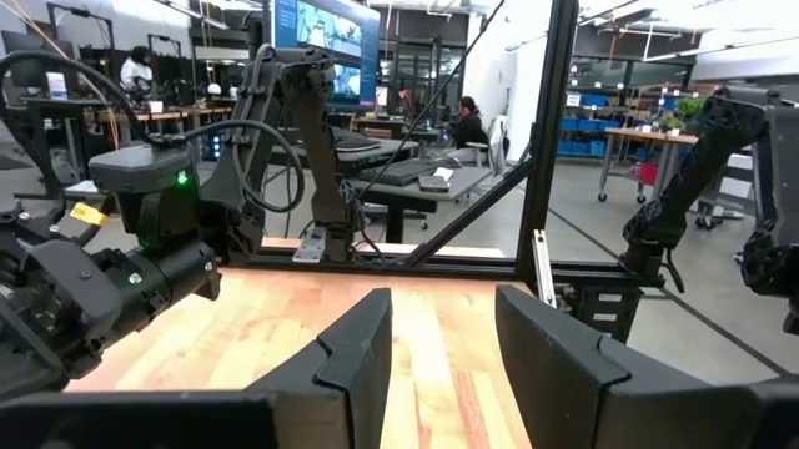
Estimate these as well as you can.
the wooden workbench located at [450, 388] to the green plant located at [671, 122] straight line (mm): 4801
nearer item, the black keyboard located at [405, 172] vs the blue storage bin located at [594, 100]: black keyboard
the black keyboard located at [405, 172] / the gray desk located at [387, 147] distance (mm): 200
